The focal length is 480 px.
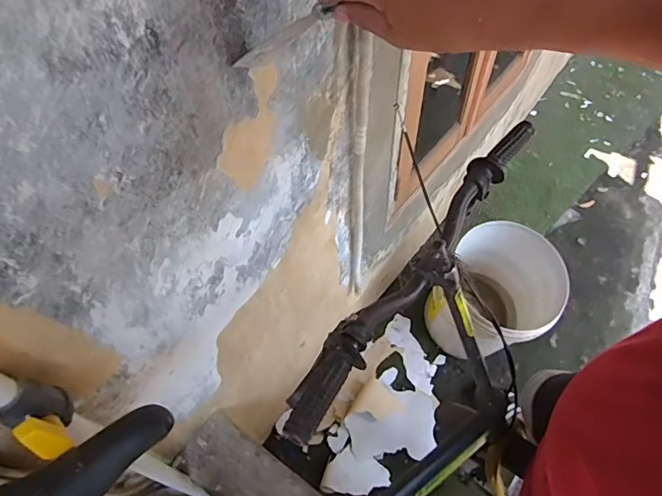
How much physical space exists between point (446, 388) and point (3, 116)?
1.36m

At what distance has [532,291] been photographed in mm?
1355

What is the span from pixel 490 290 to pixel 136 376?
1.19 meters

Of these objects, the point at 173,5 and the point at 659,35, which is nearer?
the point at 659,35

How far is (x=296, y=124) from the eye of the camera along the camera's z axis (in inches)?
24.73

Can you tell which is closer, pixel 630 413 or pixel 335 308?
pixel 630 413

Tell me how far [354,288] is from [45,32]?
911mm

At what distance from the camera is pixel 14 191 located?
0.38m

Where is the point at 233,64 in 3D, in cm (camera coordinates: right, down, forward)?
(-9.6, -18.3, 48.2)

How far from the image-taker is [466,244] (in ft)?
4.53

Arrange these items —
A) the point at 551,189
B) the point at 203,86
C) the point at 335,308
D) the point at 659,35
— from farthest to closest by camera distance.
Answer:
1. the point at 551,189
2. the point at 335,308
3. the point at 203,86
4. the point at 659,35

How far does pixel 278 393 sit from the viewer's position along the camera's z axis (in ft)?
3.92

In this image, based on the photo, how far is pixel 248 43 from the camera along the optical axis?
480 millimetres

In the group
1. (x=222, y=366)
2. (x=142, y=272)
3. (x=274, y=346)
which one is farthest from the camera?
(x=274, y=346)

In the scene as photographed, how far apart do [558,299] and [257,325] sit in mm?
821

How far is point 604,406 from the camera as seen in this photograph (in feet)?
1.20

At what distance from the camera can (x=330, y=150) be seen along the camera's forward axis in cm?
73.4

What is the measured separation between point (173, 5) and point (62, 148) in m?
0.14

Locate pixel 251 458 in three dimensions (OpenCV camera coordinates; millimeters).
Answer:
(-147, 393, 901)

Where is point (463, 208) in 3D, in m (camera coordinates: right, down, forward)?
(0.173, -0.051, 0.604)

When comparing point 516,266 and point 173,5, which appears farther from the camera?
point 516,266

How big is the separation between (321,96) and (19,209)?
14.95 inches

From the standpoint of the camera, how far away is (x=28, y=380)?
1.549ft
